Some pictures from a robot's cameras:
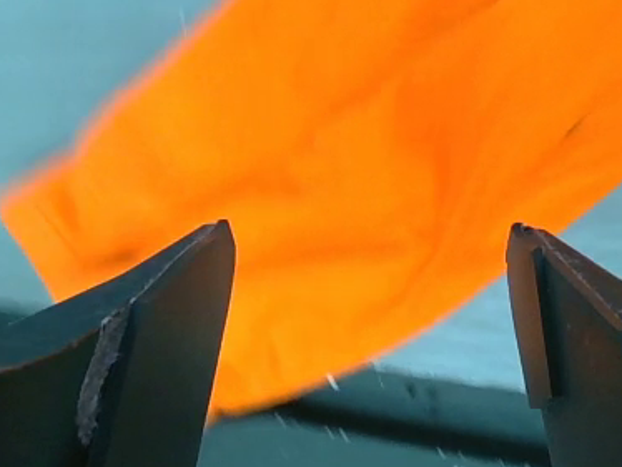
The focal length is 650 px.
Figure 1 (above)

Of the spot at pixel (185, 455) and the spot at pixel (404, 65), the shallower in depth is the spot at pixel (185, 455).
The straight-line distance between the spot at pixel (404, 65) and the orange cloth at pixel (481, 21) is 4 cm.
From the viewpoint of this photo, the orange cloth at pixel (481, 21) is 27 cm away.
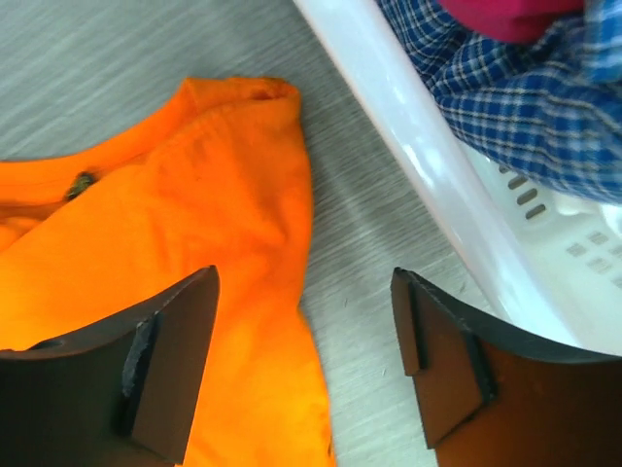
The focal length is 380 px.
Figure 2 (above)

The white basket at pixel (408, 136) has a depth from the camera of 8 cm.
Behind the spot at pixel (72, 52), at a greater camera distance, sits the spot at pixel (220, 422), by 3 cm.
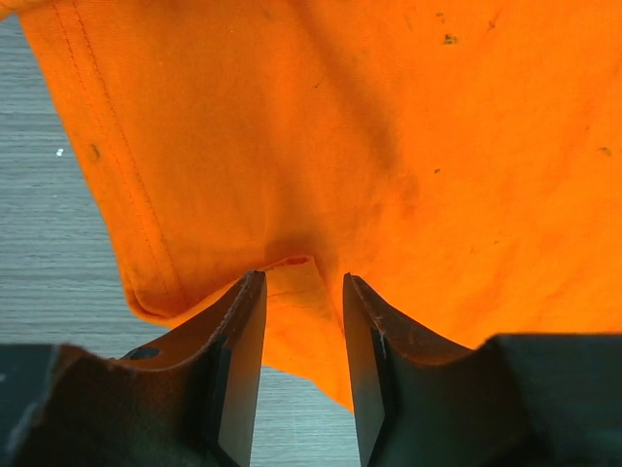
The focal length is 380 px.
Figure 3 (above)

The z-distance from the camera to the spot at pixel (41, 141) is 14 cm.
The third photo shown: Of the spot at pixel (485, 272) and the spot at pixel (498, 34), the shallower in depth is the spot at pixel (498, 34).
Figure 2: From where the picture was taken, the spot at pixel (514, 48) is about 10 cm away.
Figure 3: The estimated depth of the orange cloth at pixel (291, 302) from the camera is 17 cm.
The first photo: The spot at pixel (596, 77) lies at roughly 27 cm from the camera.
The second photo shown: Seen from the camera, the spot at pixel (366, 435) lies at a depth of 23 cm.
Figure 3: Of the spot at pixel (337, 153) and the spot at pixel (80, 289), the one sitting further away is the spot at pixel (80, 289).
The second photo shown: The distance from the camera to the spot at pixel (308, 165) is 19 cm.
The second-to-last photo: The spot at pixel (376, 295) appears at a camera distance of 21 cm.
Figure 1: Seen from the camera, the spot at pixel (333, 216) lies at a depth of 32 cm.
